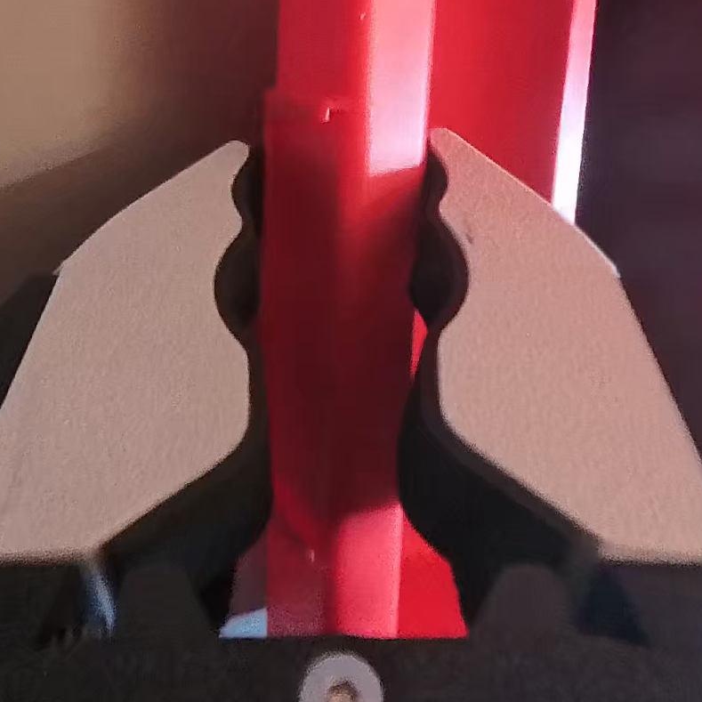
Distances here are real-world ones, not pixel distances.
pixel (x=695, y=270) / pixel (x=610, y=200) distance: 2.7 centimeters
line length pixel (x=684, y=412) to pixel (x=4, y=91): 11.8 centimeters
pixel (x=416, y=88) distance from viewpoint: 10.3 centimeters
